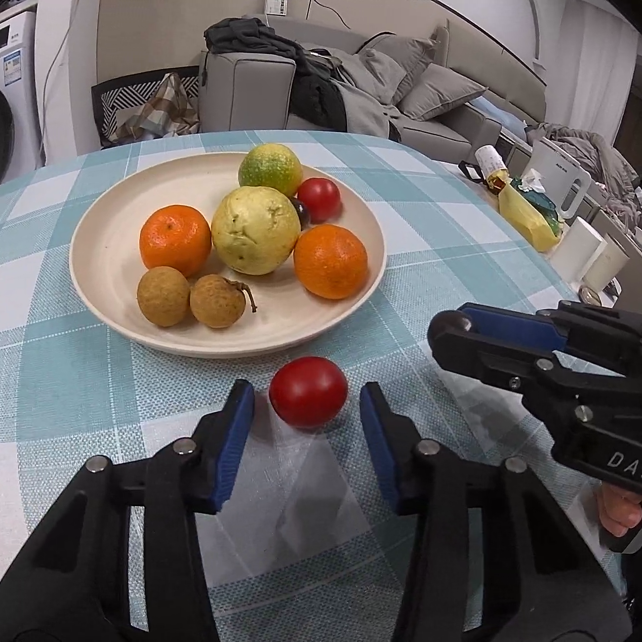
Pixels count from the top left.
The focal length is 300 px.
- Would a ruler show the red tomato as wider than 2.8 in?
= No.
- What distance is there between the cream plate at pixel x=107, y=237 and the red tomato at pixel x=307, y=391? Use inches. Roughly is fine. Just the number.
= 7
